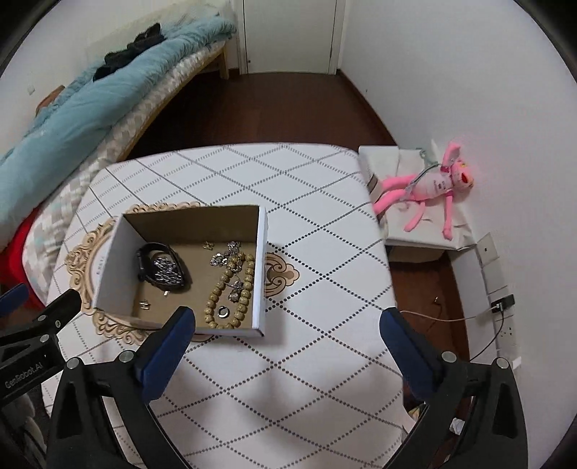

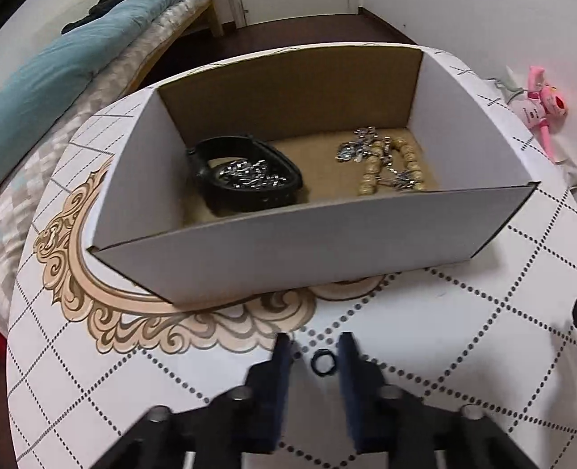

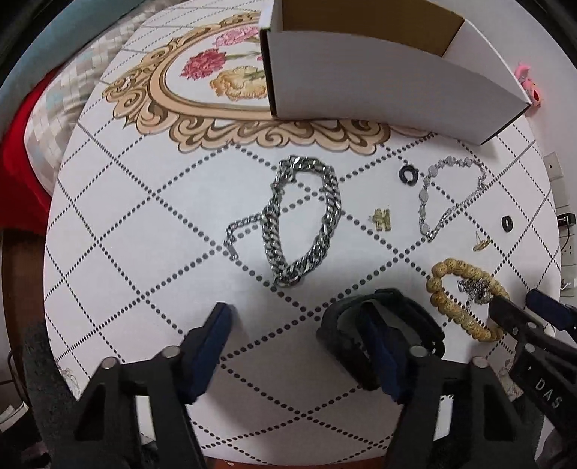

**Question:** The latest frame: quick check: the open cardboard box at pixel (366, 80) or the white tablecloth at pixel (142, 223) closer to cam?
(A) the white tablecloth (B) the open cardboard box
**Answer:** (B) the open cardboard box

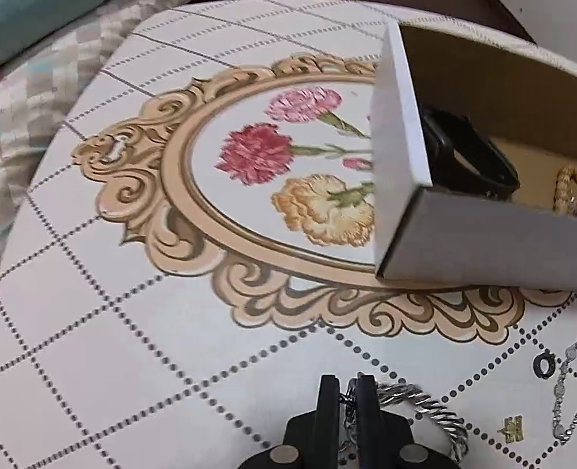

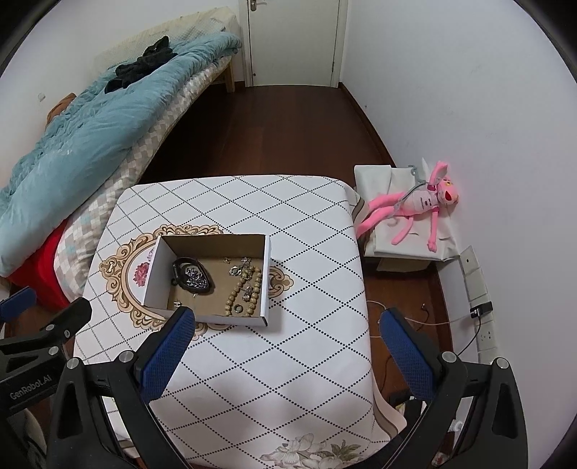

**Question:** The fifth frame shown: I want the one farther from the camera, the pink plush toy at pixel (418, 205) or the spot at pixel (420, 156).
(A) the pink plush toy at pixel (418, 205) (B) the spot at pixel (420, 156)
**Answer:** (B) the spot at pixel (420, 156)

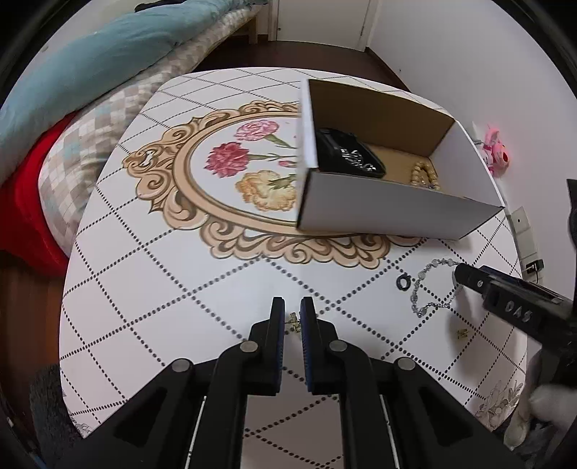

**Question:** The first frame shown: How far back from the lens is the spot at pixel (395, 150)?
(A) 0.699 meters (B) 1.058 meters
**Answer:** (A) 0.699 meters

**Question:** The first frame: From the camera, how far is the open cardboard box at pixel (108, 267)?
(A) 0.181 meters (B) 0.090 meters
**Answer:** (A) 0.181 meters

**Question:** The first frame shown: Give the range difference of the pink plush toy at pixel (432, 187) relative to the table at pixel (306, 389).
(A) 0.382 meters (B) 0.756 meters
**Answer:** (A) 0.382 meters

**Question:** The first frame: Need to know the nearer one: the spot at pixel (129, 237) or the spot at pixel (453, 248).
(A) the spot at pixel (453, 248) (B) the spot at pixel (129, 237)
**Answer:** (B) the spot at pixel (129, 237)

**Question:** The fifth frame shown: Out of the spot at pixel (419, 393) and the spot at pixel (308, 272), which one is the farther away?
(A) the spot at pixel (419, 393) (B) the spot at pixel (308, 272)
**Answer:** (B) the spot at pixel (308, 272)

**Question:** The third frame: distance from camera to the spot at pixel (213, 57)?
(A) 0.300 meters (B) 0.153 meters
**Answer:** (B) 0.153 meters

